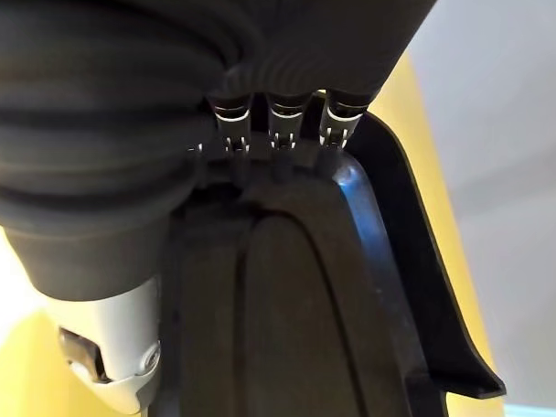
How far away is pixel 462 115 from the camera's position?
47.7cm

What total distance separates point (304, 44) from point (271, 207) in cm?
11.3

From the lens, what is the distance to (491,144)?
44.2 centimetres

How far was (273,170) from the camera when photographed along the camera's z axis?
0.509 feet

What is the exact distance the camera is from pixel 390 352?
0.540 ft

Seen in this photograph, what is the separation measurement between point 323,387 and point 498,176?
43.0 cm

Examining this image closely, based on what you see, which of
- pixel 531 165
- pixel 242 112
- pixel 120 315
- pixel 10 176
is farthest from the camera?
pixel 531 165

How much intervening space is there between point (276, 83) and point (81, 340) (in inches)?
3.29

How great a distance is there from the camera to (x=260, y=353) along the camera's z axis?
0.456 feet

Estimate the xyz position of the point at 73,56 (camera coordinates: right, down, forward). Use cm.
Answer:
(-2.7, -2.0, 3.8)

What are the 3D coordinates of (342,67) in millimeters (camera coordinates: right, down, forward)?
(17, -36, 78)

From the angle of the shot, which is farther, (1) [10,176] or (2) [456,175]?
(2) [456,175]

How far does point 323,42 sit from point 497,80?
50.4 cm

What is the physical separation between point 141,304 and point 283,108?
8.9 centimetres

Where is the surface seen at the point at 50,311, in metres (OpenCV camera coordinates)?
(-0.054, 0.024, 0.064)

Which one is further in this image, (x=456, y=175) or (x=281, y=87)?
(x=456, y=175)

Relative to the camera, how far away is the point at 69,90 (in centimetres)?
4.0

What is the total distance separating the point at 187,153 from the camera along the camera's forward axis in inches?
2.34

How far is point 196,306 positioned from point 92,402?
0.447 feet

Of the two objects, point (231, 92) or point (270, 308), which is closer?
point (231, 92)

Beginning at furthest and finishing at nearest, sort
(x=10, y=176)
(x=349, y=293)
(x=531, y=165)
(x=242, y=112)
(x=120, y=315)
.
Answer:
(x=531, y=165)
(x=349, y=293)
(x=242, y=112)
(x=120, y=315)
(x=10, y=176)

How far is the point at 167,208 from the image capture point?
2.33 inches

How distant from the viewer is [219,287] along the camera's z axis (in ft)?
0.481
